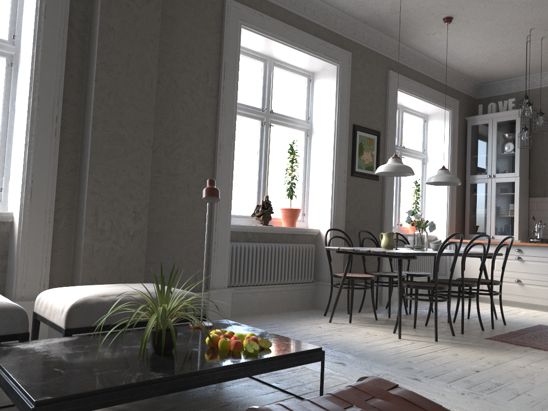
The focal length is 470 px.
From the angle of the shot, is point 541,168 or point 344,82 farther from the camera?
point 541,168

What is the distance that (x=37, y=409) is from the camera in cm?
147

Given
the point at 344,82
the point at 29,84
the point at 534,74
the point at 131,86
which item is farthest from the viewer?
the point at 534,74

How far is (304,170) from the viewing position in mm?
5589

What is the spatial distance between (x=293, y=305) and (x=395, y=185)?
2595mm

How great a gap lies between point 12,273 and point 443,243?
3.26 metres

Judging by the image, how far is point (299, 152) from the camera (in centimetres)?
1045

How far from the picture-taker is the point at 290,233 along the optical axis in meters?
5.16

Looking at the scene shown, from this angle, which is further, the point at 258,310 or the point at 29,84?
the point at 258,310

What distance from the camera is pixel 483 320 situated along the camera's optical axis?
5072 mm

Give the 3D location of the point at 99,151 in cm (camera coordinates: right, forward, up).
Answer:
(-139, 339, 38)

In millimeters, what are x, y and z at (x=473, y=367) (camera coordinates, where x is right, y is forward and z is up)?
(1205, 3182, -1087)

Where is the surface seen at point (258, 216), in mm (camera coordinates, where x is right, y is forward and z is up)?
(-373, 4954, -115)

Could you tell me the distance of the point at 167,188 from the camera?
3.96 metres

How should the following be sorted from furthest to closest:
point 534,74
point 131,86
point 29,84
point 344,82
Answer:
point 534,74
point 344,82
point 131,86
point 29,84

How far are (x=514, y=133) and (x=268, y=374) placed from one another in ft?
18.3

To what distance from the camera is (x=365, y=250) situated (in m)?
4.26

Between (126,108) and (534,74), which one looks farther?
(534,74)

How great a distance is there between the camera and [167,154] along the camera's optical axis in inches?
156

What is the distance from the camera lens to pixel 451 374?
301 centimetres

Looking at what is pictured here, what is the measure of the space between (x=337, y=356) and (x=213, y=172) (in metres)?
1.96

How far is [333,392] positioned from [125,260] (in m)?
2.46

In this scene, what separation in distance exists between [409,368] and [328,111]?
3.20 metres
